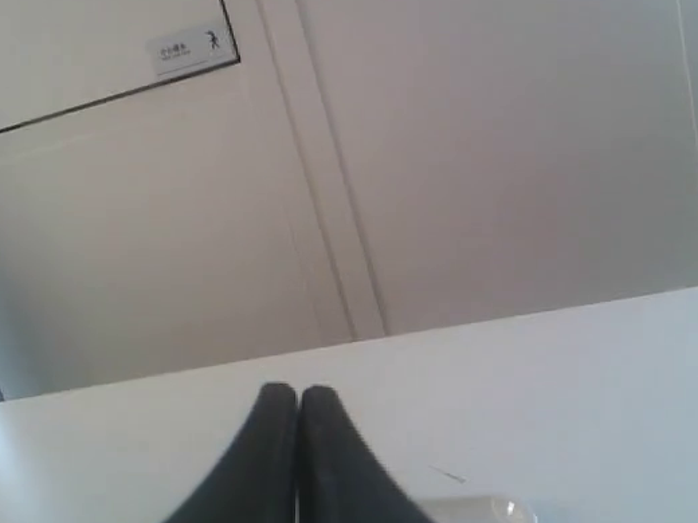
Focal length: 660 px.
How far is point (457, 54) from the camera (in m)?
0.951
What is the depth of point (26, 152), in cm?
120.5
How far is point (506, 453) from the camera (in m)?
0.503
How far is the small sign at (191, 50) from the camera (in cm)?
101.4
